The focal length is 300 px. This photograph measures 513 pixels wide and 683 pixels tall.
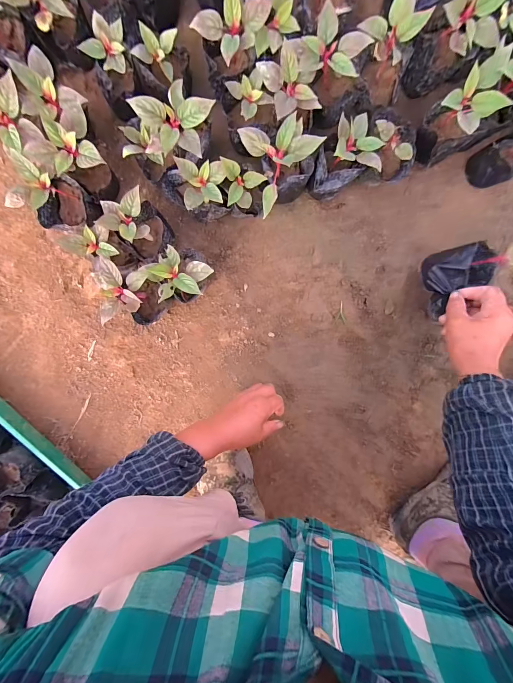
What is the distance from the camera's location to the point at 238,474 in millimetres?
520

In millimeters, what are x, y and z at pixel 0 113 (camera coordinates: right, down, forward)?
(-323, -288, 375)

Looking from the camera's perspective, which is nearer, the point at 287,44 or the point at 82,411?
the point at 287,44

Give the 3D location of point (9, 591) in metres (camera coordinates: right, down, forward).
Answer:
(-0.170, 0.173, 0.205)

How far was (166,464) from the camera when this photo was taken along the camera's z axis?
1.246 feet

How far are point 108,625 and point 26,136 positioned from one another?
1.722 ft

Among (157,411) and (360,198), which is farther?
(157,411)

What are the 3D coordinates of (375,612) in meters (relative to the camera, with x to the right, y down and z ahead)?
(0.078, 0.178, 0.195)

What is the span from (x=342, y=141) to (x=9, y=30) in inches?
19.09

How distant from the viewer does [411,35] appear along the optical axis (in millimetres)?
357

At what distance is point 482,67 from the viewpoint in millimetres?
358

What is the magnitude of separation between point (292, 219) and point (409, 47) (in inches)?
10.22

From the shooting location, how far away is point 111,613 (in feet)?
0.559

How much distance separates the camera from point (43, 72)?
1.243 ft

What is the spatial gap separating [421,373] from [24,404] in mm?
728

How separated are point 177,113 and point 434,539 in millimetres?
755

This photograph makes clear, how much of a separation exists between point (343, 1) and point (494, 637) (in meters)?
0.701

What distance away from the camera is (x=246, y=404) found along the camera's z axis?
47.2 cm

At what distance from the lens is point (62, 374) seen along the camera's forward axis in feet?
1.748

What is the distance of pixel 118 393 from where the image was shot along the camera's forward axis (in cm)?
54.4

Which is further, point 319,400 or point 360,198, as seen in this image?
point 319,400
